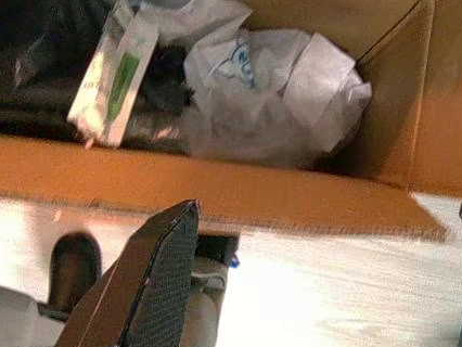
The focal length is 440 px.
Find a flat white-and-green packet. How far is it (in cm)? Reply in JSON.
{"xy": [112, 71], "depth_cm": 37.8}
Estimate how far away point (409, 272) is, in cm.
72.8
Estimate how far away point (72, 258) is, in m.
0.61
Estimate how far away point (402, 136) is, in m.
0.39
